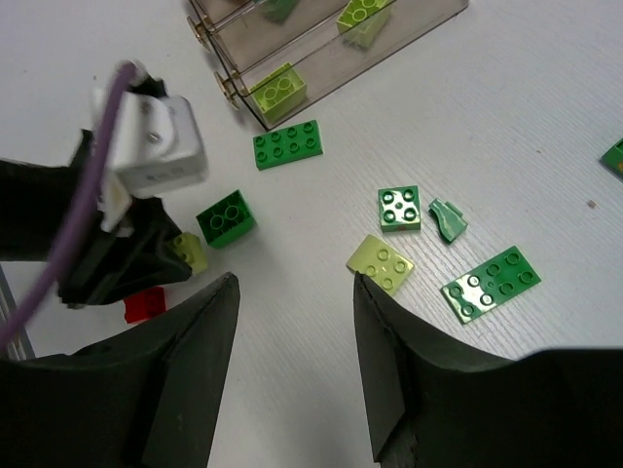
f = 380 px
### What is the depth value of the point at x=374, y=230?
12.8 inches.

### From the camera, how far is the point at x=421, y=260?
12.1 inches.

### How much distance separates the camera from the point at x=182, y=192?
15.1 inches.

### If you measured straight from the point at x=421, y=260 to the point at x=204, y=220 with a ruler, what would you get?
7.6 inches.

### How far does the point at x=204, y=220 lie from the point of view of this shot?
13.7 inches.

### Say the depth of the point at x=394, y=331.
3.6 inches.

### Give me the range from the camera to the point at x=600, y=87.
11.9 inches.

